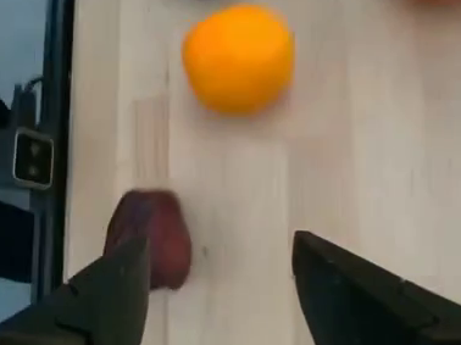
For a vector drawn from the orange at (x=237, y=48) to the dark red fruit at (x=148, y=212) in image coordinates, does its horizontal component point right or left?
Answer:
left
If the dark red fruit at (x=148, y=212) were pushed sideways toward the image's middle, would it go left or right?
Answer:
right
